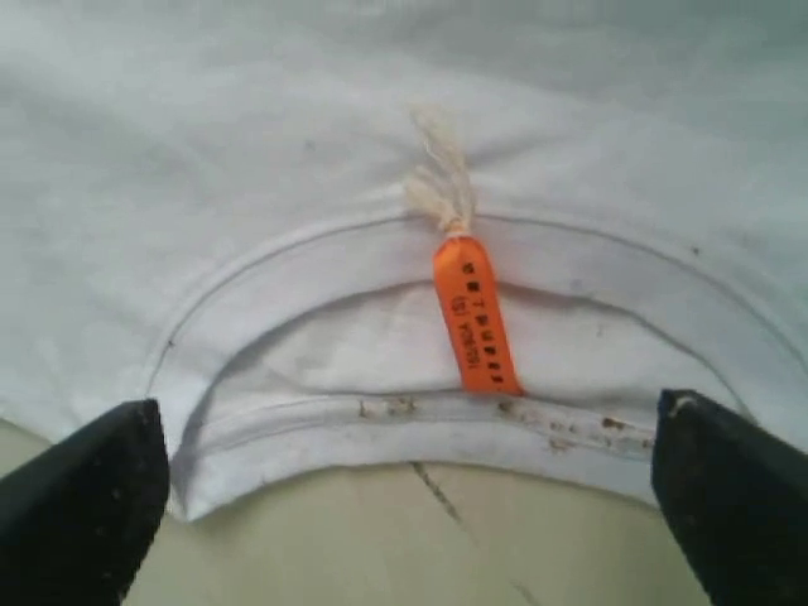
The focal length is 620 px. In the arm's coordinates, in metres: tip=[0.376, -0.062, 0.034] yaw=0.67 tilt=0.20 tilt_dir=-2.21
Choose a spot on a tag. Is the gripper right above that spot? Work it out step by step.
Tag: at (476, 316)
Spot straight below the gripper: (441, 331)
Error right in the image ~ 0.009 m
Error up in the image ~ 0.012 m
Image right, in the arm's axes = (cos(yaw), sin(yaw)) = (cos(0.67), sin(0.67)) = (0.784, 0.621)
Image up, in the arm's axes = (-sin(yaw), cos(yaw)) = (-0.621, 0.784)
Move = error right * image right + error up * image up = 0.009 * (0.784, 0.621) + 0.012 * (-0.621, 0.784) = (0.000, 0.015) m
Goal = tip + move = (0.376, -0.062) + (0.000, 0.015) = (0.376, -0.047) m
Distance to move = sqrt(0.000**2 + 0.015**2) = 0.015 m
Lined up (within 0.02 m)? 0.015 < 0.02, so yes
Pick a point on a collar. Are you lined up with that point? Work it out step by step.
Collar: at (379, 443)
Spot straight below the gripper: (441, 331)
Error right in the image ~ -0.016 m
Error up in the image ~ -0.038 m
Image right, in the arm's axes = (cos(yaw), sin(yaw)) = (cos(0.67), sin(0.67)) = (0.784, 0.621)
Image up, in the arm's axes = (-sin(yaw), cos(yaw)) = (-0.621, 0.784)
Move = error right * image right + error up * image up = -0.016 * (0.784, 0.621) + (-0.038) * (-0.621, 0.784) = (0.011, -0.040) m
Goal = tip + move = (0.376, -0.062) + (0.011, -0.040) = (0.387, -0.102) m
Distance to move = sqrt(0.011**2 + (-0.040)**2) = 0.041 m
Lined up (within 0.02 m)? 0.041 >= 0.02, so no
